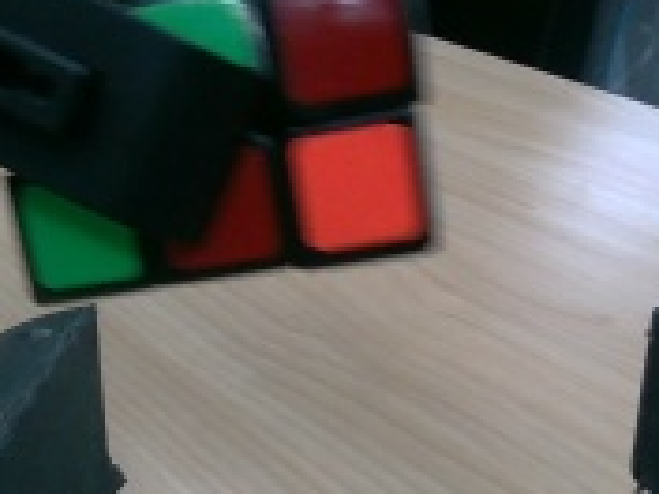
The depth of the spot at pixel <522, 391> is 26.6 cm.
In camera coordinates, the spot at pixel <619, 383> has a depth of 27.4 cm.
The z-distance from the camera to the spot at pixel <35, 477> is 7.8 cm.
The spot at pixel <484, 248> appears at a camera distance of 35.0 cm.
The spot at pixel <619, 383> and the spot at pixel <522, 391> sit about 3.5 cm from each other.
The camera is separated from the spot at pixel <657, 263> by 34.8 cm.
